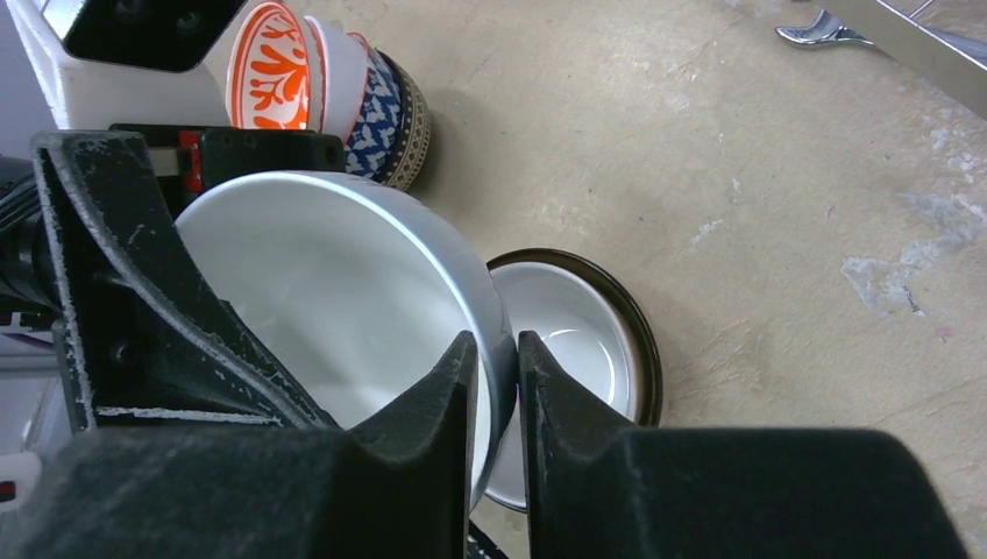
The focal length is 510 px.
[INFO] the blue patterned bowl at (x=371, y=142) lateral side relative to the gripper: Left.
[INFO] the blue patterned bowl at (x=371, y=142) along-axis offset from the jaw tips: 17.7 cm.
